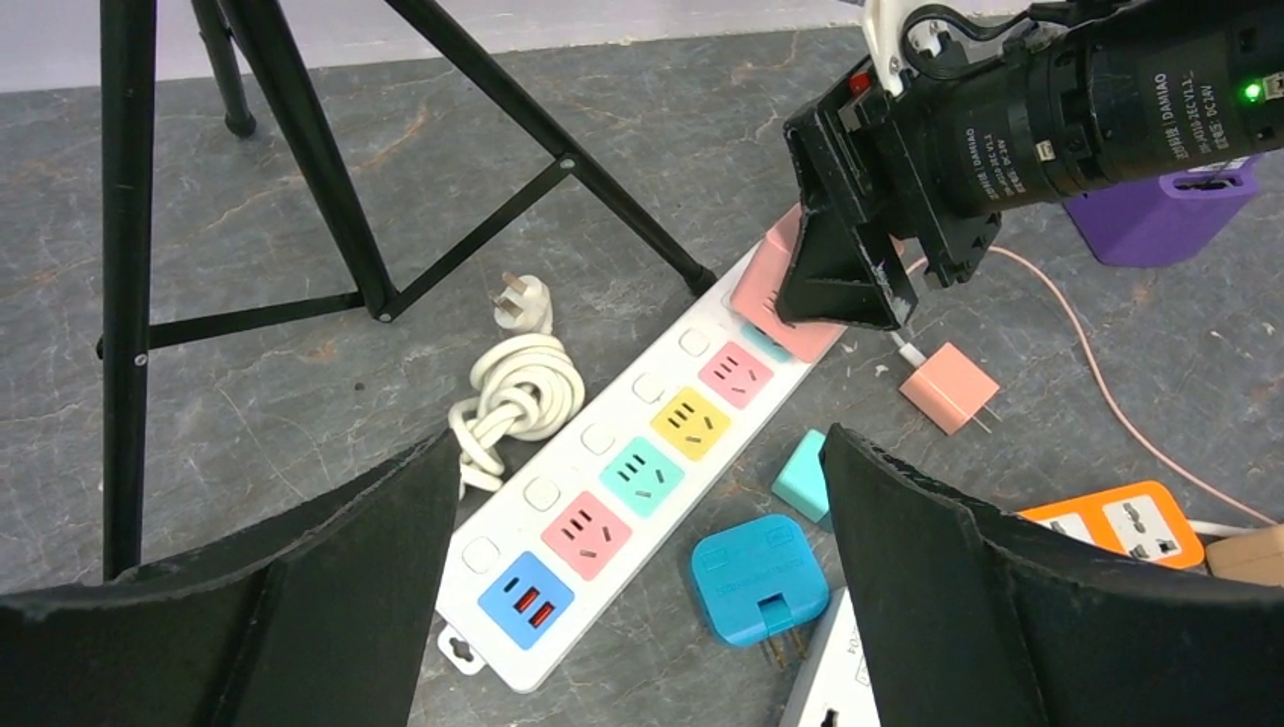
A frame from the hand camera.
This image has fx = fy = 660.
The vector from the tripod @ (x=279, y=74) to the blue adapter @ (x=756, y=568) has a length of 307 millimetres.
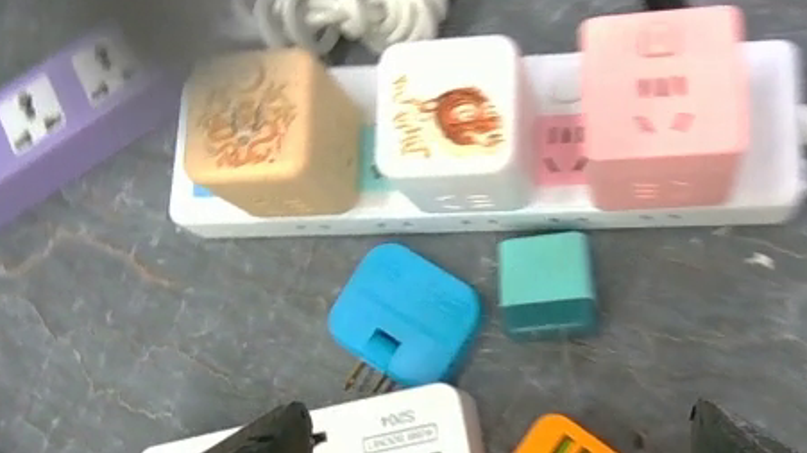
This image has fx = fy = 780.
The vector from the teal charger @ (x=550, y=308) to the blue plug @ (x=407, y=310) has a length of 70 millimetres.
